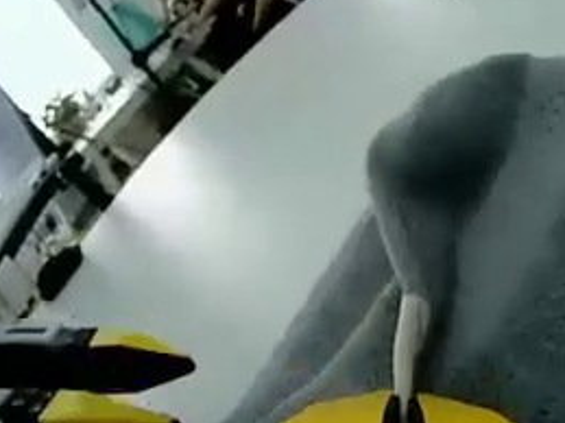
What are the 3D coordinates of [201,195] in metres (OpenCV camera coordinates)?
(-0.078, -0.015, 0.442)

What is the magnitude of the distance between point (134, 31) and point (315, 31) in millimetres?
1557

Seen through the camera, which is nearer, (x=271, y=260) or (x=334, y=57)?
(x=271, y=260)

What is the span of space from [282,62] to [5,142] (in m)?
0.505

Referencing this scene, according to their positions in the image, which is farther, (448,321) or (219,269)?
(219,269)

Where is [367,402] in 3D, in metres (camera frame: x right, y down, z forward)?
(0.018, 0.044, 0.100)

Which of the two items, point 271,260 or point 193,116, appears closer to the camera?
point 271,260

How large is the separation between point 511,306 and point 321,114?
0.283 metres

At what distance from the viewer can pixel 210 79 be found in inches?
88.68

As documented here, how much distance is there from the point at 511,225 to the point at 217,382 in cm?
17.4

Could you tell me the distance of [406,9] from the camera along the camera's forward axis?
0.446 metres

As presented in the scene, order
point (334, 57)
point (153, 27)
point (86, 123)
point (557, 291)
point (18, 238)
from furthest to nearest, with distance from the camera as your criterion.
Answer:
point (86, 123), point (153, 27), point (18, 238), point (334, 57), point (557, 291)

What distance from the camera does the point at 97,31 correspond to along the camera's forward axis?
12.475ft

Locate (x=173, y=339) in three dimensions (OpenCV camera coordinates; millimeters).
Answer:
(-77, 86, 302)

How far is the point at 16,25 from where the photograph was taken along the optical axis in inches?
139.57

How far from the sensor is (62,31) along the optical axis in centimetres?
373.9

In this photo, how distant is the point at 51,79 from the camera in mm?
3743

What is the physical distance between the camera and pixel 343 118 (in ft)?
1.160

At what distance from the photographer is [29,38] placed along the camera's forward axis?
3.613 meters

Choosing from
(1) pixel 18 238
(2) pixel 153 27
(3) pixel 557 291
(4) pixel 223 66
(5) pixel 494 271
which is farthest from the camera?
(4) pixel 223 66

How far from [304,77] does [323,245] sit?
0.921ft

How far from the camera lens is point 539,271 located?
5.19 inches

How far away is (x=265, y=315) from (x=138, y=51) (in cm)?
191.4
